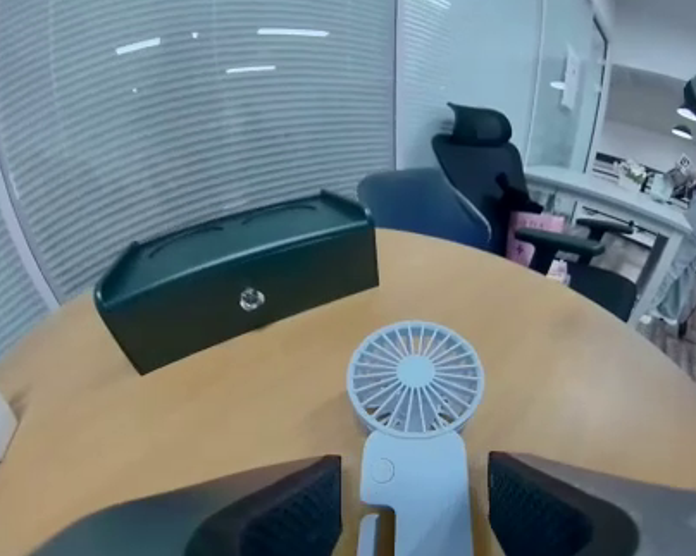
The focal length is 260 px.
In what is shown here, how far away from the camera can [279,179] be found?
779 mm

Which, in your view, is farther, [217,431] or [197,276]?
[197,276]

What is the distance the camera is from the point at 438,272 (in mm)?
291

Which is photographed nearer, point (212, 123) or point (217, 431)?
point (217, 431)

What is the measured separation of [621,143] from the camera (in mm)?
2371

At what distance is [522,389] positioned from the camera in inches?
5.49

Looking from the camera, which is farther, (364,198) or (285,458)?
(364,198)

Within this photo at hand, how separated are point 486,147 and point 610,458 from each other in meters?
1.198

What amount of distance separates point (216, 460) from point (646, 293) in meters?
1.454

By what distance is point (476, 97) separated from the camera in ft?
3.351

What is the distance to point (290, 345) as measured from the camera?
21.7cm

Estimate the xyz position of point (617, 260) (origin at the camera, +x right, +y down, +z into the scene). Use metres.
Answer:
(2.436, -0.282, 1.611)

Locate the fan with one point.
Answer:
(416, 467)

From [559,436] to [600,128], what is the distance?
3.891 meters

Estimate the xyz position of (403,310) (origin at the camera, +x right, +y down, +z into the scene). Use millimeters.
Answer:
(51, 30, 235)

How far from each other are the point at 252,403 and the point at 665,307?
7.306 ft

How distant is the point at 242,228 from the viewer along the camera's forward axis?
0.285m

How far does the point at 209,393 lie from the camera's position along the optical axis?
18.4 cm
